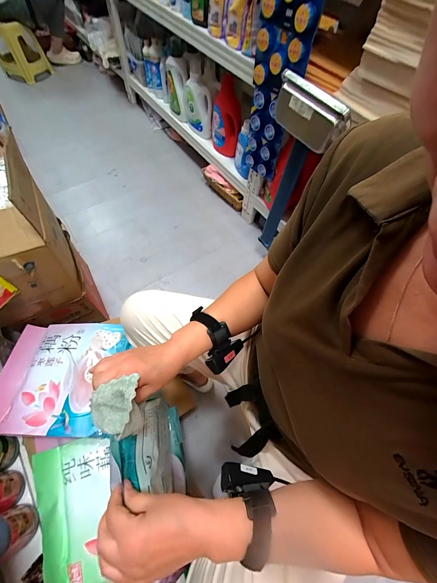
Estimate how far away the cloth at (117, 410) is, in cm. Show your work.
Opposite edges: (120, 377), (120, 439)
True size ≈ 7.7 cm
Size in pixels = 439 - 377 = 62 px
Focal length ≈ 250 px
Depth = focal length · true size / size in pixels = 250 · 7.7 / 62 = 31.0 cm
